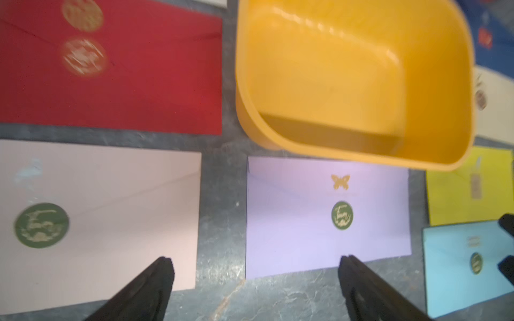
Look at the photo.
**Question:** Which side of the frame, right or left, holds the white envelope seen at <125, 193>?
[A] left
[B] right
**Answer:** A

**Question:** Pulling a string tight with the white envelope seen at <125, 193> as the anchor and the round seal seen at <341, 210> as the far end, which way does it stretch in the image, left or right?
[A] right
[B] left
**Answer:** A

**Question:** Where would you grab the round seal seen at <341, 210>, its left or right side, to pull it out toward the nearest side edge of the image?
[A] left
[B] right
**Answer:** B

